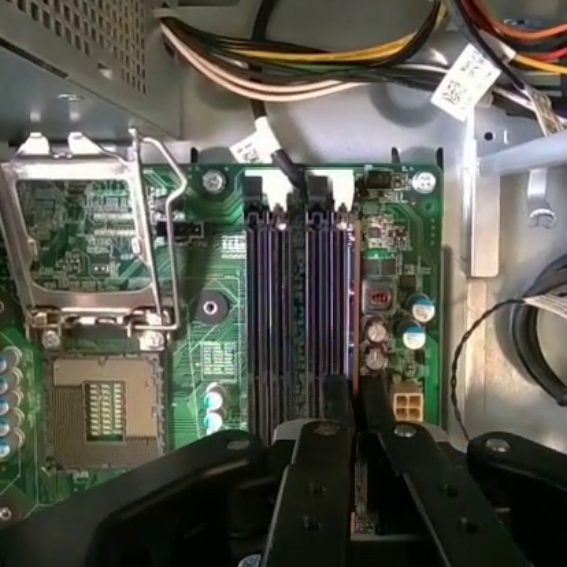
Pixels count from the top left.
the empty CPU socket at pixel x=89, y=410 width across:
3.8 cm.
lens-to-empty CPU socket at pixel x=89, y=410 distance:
19.0 cm.
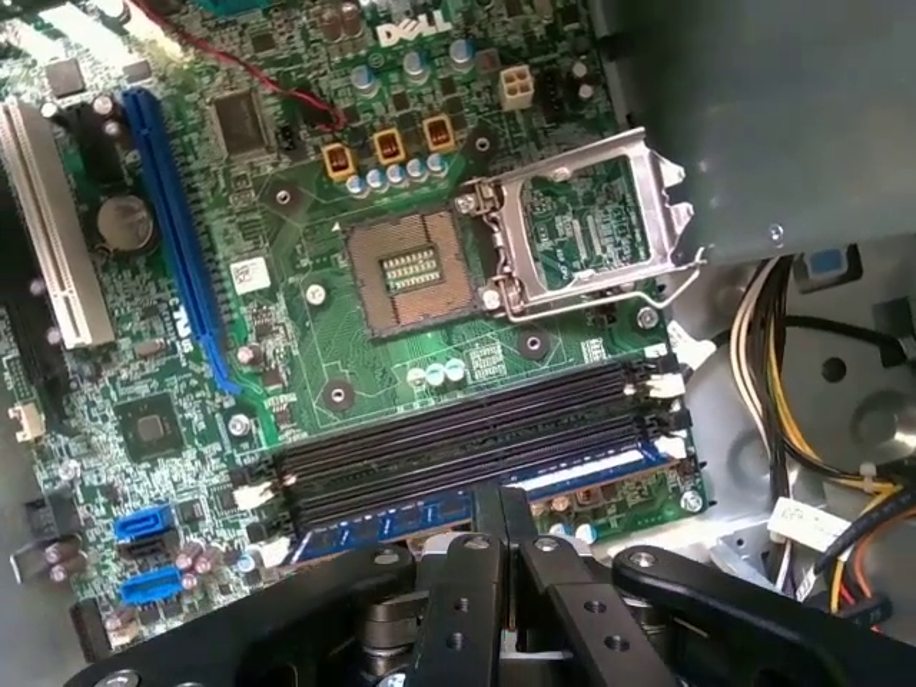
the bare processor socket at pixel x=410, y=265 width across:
4.0 cm.
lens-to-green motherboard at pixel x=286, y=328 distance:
21.0 cm.
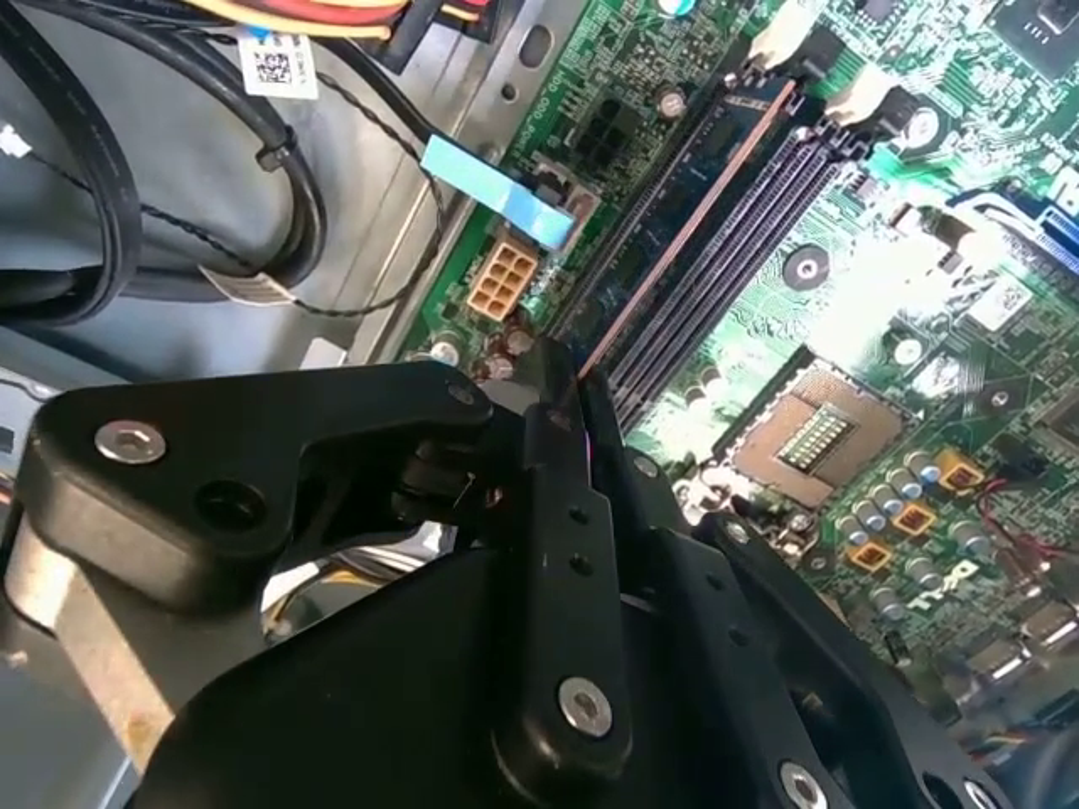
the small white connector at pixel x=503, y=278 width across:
1.2 cm.
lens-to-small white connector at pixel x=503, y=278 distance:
16.0 cm.
